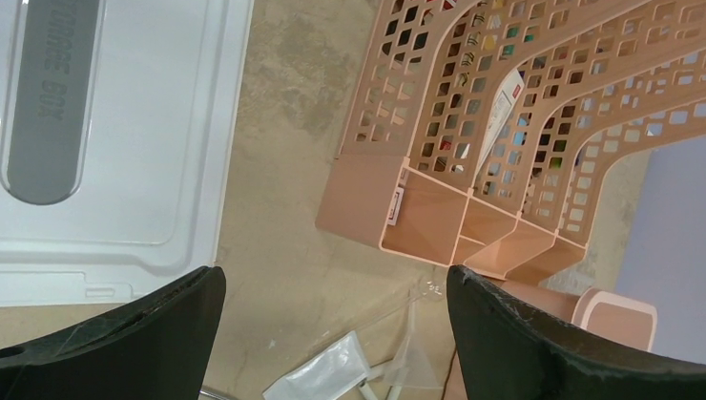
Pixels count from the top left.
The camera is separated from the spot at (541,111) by 39.9 centimetres.
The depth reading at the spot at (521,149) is 40.5 centimetres.
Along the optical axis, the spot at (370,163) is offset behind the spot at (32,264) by 8.6 centimetres.
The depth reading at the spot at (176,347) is 10.7 centimetres.
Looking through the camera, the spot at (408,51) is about 32.3 centimetres away.
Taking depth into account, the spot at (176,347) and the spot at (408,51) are 28.2 centimetres apart.
